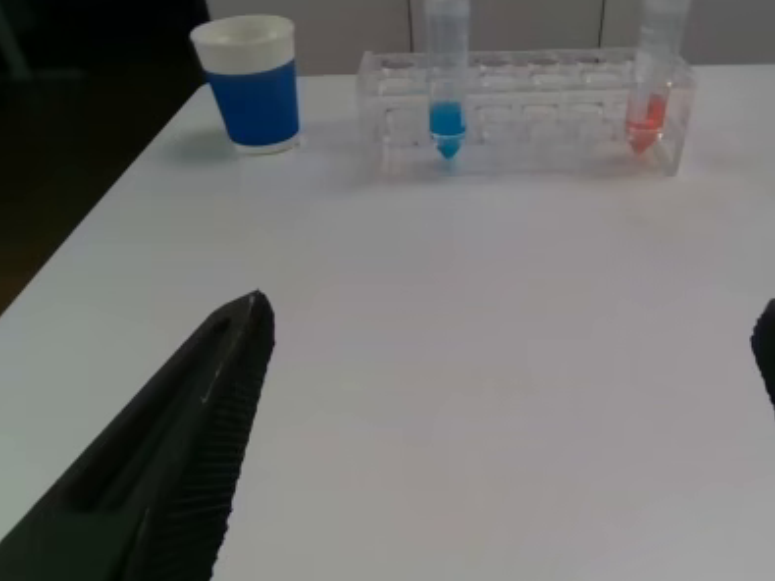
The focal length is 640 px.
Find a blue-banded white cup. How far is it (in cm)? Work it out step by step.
Location: (244, 44)
Edges: (211, 87), (295, 82)
Span in pixels = √((295 - 211)² + (87 - 82)²) = 84 px
Real span ≈ 6.4 cm
Distance from the camera = focal length × real span / span in pixels = 640 × 6.4 / 84 = 48.8 cm
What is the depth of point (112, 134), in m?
2.454
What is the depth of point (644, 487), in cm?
26.8
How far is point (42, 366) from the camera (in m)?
0.336
